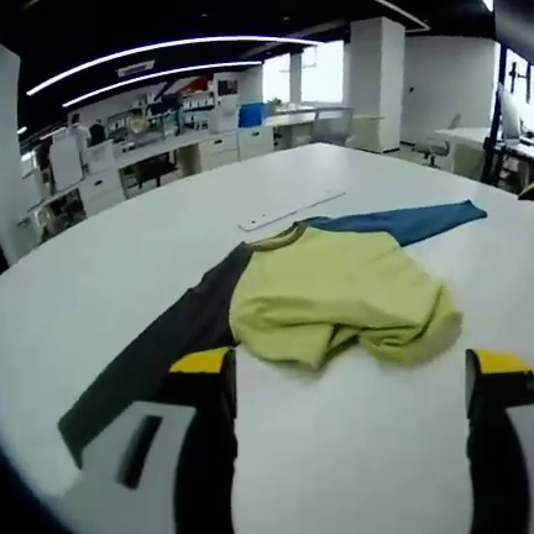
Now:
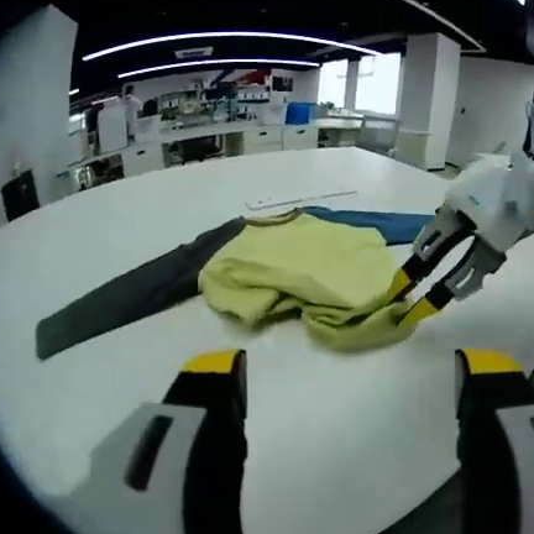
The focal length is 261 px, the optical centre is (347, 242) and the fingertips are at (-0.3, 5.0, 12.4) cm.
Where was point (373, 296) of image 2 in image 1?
[427, 306]
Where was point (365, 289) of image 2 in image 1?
[416, 302]
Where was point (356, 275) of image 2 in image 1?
[396, 287]
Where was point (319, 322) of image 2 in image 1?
[383, 344]
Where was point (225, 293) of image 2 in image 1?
[267, 338]
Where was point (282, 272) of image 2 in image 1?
[323, 302]
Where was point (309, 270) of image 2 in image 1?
[351, 293]
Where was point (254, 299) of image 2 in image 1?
[305, 339]
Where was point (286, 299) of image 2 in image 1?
[340, 331]
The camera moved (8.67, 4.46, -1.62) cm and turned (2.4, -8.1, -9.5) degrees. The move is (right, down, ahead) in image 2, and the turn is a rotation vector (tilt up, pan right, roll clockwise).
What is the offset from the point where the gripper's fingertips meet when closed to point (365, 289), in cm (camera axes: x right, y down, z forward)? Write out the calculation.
In image 1: (416, 302)
Lens distortion: small
Without the rotation = (416, 302) rotated by (-2.4, 8.1, 9.5) degrees = (446, 331)
Shift in x = 446 − 365 = 81 px
Pixels from centre = 446 − 347 = 99 px
Depth = (focal length × move right − pixels from centre × move ahead) ÷ shift = (261 × 8.67 − 99 × (-1.62)) ÷ 81 = (2262.87 − (-160.38)) ÷ 81 = 2423.25 ÷ 81 = 29.9 cm
Right of the camera = (x − centre x) × depth ÷ focal length = (365 − 347) × 29.9 ÷ 261 = 2.1 cm
Down from the camera = (y − centre y) × depth ÷ focal length = (289 − 242) × 29.9 ÷ 261 = 5.4 cm
From the fingertips = (right, down, depth) − fingertips = (2.1, 5.4, 29.9) − (-0.3, 5.0, 12.4) = (2.4, 0.4, 17.5) cm
Would closing now pinch that exact spot? no
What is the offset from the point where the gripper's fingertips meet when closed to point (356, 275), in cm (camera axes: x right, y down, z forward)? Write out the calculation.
In image 1: (396, 287)
Lens distortion: small
Without the rotation = (396, 287) rotated by (-2.4, 8.1, 9.5) degrees = (426, 311)
Shift in x = 426 − 356 = 70 px
Pixels from centre = 426 − 347 = 79 px
Depth = (focal length × move right − pixels from centre × move ahead) ÷ shift = (261 × 8.67 − 79 × (-1.62)) ÷ 70 = (2262.87 − (-127.98)) ÷ 70 = 2390.85 ÷ 70 = 34.2 cm
Right of the camera = (x − centre x) × depth ÷ focal length = (356 − 347) × 34.2 ÷ 261 = 1.2 cm
Down from the camera = (y − centre y) × depth ÷ focal length = (275 − 242) × 34.2 ÷ 261 = 4.3 cm
From the fingertips = (right, down, depth) − fingertips = (1.2, 4.3, 34.2) − (-0.3, 5.0, 12.4) = (1.5, -0.7, 21.8) cm
Would closing now pinch that exact spot? no
